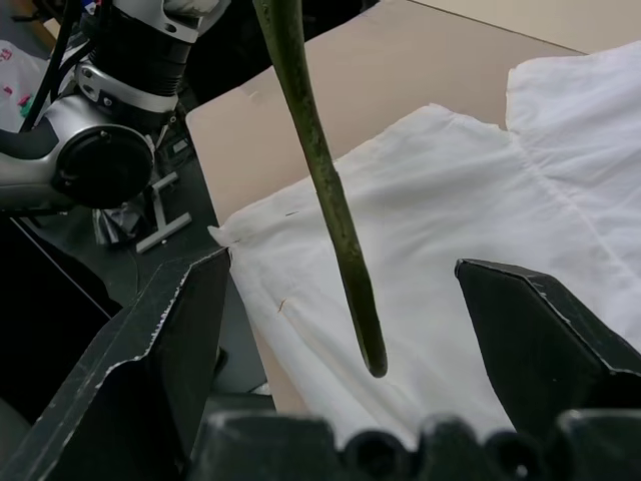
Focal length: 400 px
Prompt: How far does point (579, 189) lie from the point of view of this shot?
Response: Point (579, 189) sits about 26.8 cm away.

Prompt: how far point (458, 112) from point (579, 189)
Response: My estimate is 14.7 cm.

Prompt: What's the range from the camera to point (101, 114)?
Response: I'd say 27.2 cm.

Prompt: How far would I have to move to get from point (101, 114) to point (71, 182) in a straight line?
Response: Around 5.2 cm, point to point.

